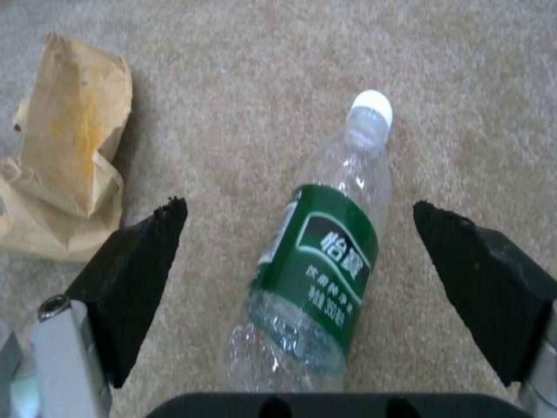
[INFO] depth of the point at [229, 251]: 0.22 m
[INFO] the paper wad camera range: 0.21 m
